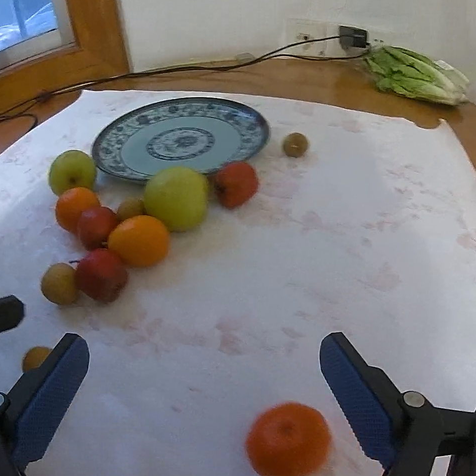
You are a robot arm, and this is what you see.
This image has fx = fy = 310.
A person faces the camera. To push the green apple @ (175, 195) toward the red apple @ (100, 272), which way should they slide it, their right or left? right
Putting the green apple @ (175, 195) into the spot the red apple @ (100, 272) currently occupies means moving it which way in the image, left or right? left
